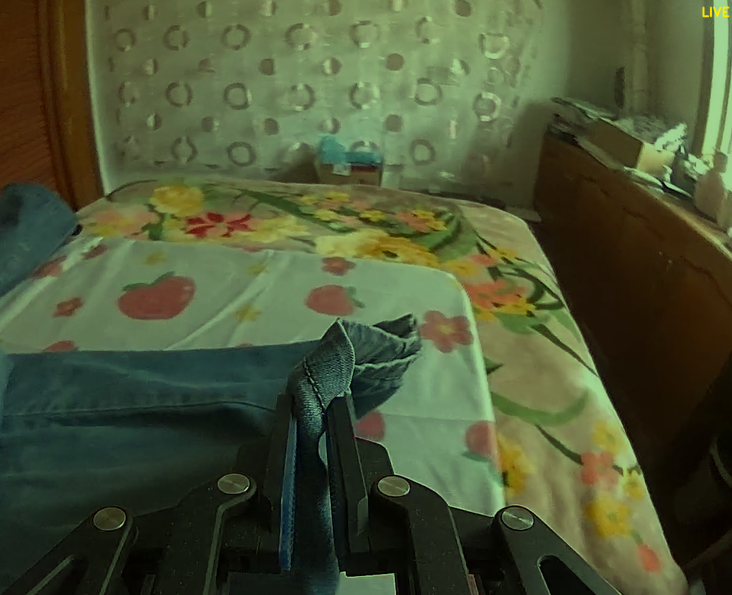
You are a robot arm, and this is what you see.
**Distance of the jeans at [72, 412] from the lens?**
208 millimeters

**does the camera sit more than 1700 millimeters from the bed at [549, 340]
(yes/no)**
no

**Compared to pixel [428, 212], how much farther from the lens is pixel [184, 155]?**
632 millimeters

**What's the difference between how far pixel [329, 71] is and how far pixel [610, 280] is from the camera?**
382 millimeters

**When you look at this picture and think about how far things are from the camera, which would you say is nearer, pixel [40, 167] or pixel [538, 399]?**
pixel [538, 399]

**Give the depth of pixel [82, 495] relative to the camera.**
165 millimeters

